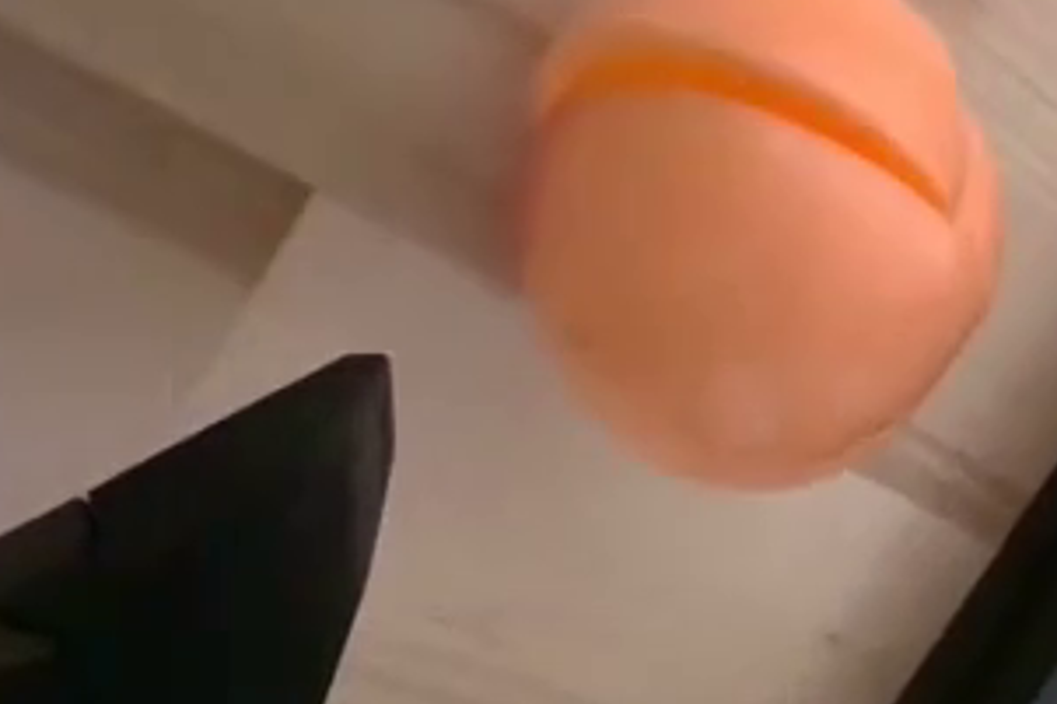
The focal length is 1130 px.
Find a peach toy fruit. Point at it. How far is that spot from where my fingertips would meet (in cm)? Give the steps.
Where the fingertips would meet: at (774, 397), depth ≈ 10.9 cm
Peach toy fruit: at (757, 215), depth ≈ 9.5 cm
Forward = object depth − fingertip depth = 9.5 − 10.9 = -1.4 cm
Right of the fingertips ≈ -0.3 cm
Down from the fingertips ≈ -1.8 cm
Straight-line distance = √(forward² + right² + down²) = √((-1.4)² + (-0.3)² + (-1.8)²) = 2.3 cm
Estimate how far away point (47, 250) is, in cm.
11.6
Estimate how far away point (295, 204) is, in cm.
12.4
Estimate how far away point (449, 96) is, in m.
0.13
